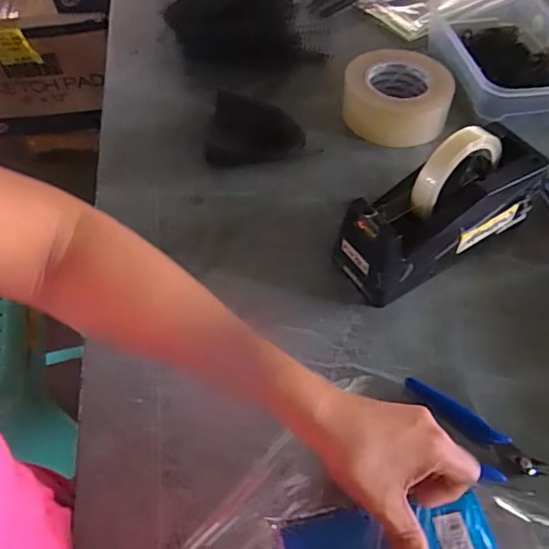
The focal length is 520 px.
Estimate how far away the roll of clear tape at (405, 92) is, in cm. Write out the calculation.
Edges: (342, 96), (454, 96)
Actual span ≈ 13.9 cm
Span in pixels = 454 - 342 = 112 px
Distance from the camera = focal length * actual span / span in pixels = 520 * 13.9 / 112 = 64.5 cm
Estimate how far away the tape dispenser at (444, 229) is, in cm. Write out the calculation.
Edges: (344, 274), (533, 148)
Actual span ≈ 21.5 cm
Span in pixels = sqrt((533 - 344)^2 + (274 - 148)^2) = 227 px
Distance from the camera = focal length * actual span / span in pixels = 520 * 21.5 / 227 = 49.3 cm
